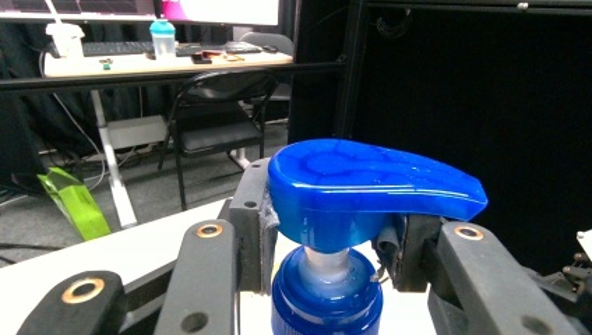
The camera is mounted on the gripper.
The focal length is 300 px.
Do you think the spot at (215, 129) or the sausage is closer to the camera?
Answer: I don't see a sausage.
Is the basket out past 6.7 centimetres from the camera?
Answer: I'd need a view that shows the basket, and this one doesn't.
